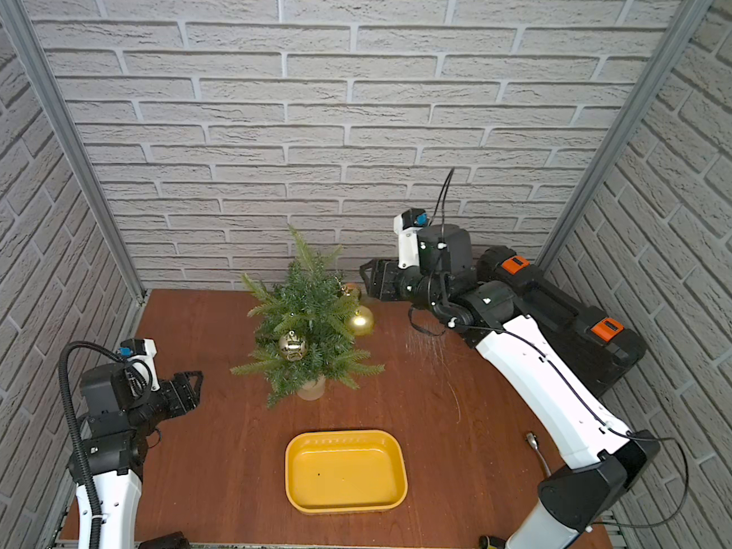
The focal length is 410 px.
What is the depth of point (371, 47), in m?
0.77
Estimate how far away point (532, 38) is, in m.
0.76
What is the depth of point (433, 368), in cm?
106.9
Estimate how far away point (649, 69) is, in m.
0.78
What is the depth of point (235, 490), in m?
0.86
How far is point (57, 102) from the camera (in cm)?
82.6
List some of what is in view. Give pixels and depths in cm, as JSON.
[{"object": "black plastic tool case", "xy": [612, 349], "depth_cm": 77.0}, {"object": "wooden tree base", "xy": [313, 390], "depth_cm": 97.8}]
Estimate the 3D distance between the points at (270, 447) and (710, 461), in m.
0.81
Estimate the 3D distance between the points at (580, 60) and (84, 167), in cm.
106.7
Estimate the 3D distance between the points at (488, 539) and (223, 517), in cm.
52.6
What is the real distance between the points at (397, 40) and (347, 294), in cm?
48.6
